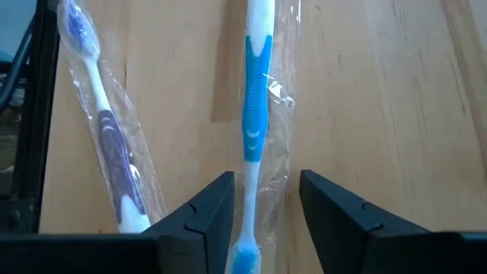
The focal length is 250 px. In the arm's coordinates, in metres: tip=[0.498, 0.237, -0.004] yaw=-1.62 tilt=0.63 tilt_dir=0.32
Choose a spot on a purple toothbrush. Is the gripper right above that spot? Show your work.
Purple toothbrush: pixel (106, 144)
Where the gripper would land: (272, 178)
Offset right in the image ~ -0.077 m
Offset up in the image ~ 0.016 m
Image right, in the arm's axes = (cos(yaw), sin(yaw)) = (cos(-1.62), sin(-1.62)) = (-0.049, -0.999)
Image up, in the arm's axes = (-sin(yaw), cos(yaw)) = (0.999, -0.049)
Move = offset right * image right + offset up * image up = -0.077 * (-0.049, -0.999) + 0.016 * (0.999, -0.049) = (0.020, 0.076) m
Target = tip + move = (0.498, 0.237) + (0.020, 0.076) = (0.518, 0.313) m
Length of the move = sqrt(0.020**2 + 0.076**2) = 0.079 m
Lined up (within 0.02 m)? 0.079 >= 0.02, so no
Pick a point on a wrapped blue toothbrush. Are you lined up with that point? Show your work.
Wrapped blue toothbrush: pixel (256, 114)
Where the gripper would land: (272, 178)
Offset right in the image ~ -0.003 m
Offset up in the image ~ 0.025 m
Image right, in the arm's axes = (cos(yaw), sin(yaw)) = (cos(-1.62), sin(-1.62)) = (-0.049, -0.999)
Image up, in the arm's axes = (-sin(yaw), cos(yaw)) = (0.999, -0.049)
Move = offset right * image right + offset up * image up = -0.003 * (-0.049, -0.999) + 0.025 * (0.999, -0.049) = (0.025, 0.002) m
Target = tip + move = (0.498, 0.237) + (0.025, 0.002) = (0.523, 0.239) m
Length of the move = sqrt(0.025**2 + 0.002**2) = 0.025 m
Lined up (within 0.02 m)? 0.025 >= 0.02, so no
